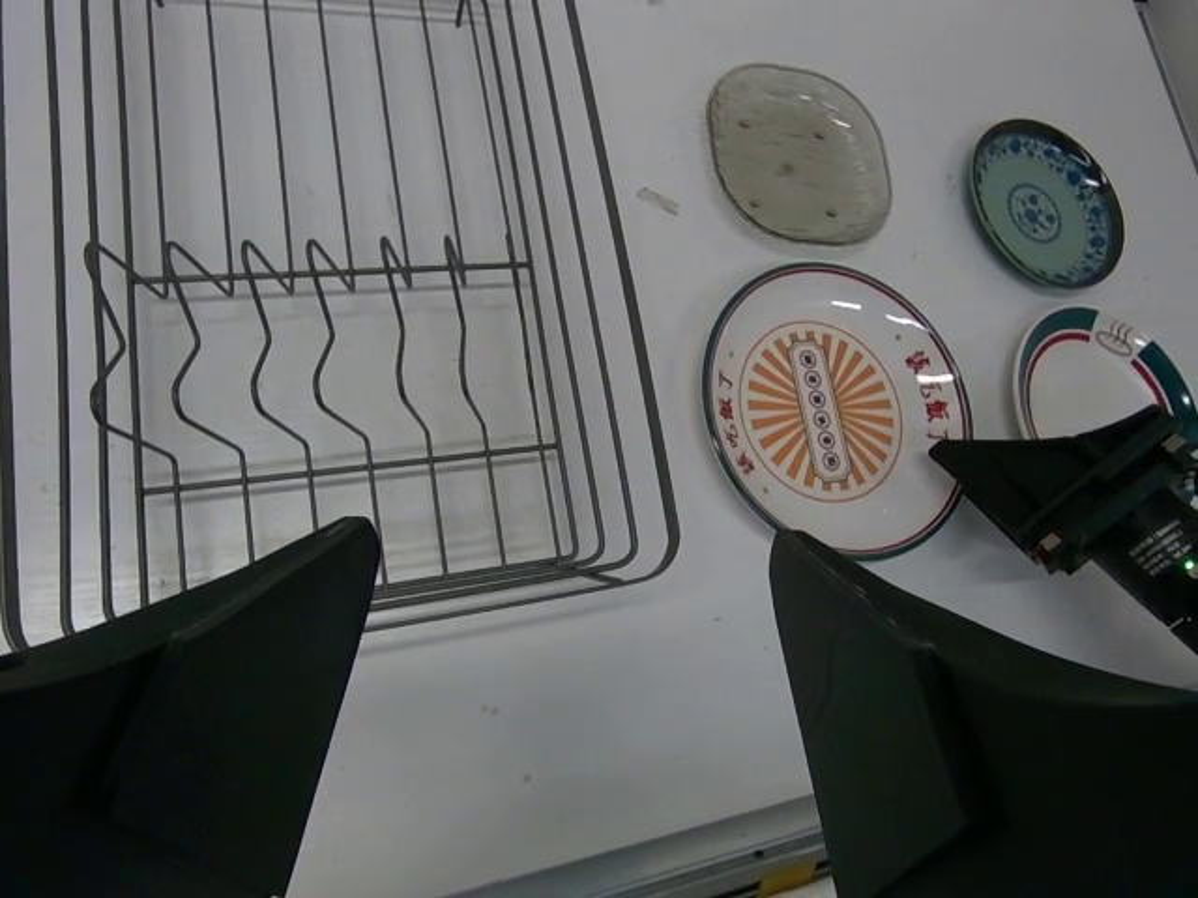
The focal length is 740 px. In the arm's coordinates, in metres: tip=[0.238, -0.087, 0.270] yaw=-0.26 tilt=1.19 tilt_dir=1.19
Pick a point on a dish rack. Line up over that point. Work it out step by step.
Dish rack: pixel (319, 279)
Where the gripper would land: (442, 621)
Offset right in the picture ~ -0.084 m
Offset up in the picture ~ 0.187 m
Picture right, in the arm's axes = (cos(yaw), sin(yaw)) = (cos(-0.26), sin(-0.26)) = (0.966, -0.257)
Picture up, in the arm's axes = (-sin(yaw), cos(yaw)) = (0.257, 0.966)
Move = offset right * picture right + offset up * picture up = -0.084 * (0.966, -0.257) + 0.187 * (0.257, 0.966) = (-0.033, 0.202) m
Goal = tip + move = (0.238, -0.087) + (-0.033, 0.202) = (0.205, 0.115) m
Length of the move = sqrt((-0.033)**2 + 0.202**2) = 0.205 m
Lined up before moving (within 0.02 m)? 0.205 >= 0.02, so no
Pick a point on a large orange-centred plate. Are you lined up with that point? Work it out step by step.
Large orange-centred plate: pixel (833, 388)
Where the gripper would land: (442, 621)
Offset right in the picture ~ 0.247 m
Offset up in the picture ~ 0.161 m
Picture right, in the arm's axes = (cos(yaw), sin(yaw)) = (cos(-0.26), sin(-0.26)) = (0.966, -0.257)
Picture up, in the arm's axes = (-sin(yaw), cos(yaw)) = (0.257, 0.966)
Move = offset right * picture right + offset up * picture up = 0.247 * (0.966, -0.257) + 0.161 * (0.257, 0.966) = (0.280, 0.092) m
Goal = tip + move = (0.238, -0.087) + (0.280, 0.092) = (0.518, 0.005) m
Length of the move = sqrt(0.280**2 + 0.092**2) = 0.295 m
Lined up (within 0.02 m)? 0.295 >= 0.02, so no
